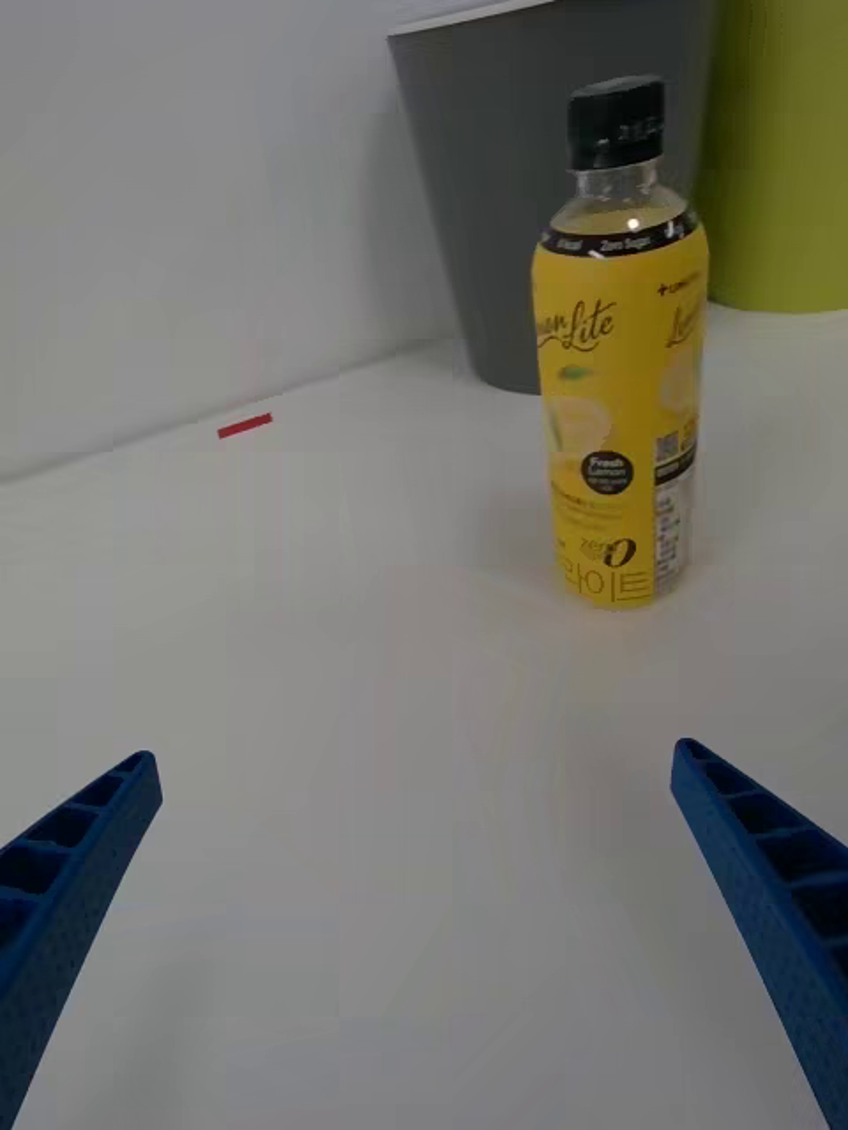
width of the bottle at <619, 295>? 5.9 cm
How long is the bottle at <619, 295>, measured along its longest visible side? 20.4 cm
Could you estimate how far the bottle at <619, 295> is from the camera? 23.5 cm
